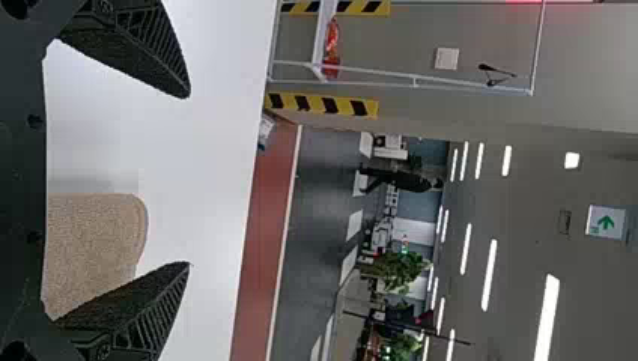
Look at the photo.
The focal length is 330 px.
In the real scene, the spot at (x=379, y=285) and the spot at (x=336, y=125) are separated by 24.2 ft, point to point.
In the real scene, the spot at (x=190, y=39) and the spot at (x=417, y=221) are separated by 44.3 ft, point to point.
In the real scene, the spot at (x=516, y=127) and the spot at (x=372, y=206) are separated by 28.8 ft, point to point.
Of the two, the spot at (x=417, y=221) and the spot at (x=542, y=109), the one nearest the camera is the spot at (x=542, y=109).
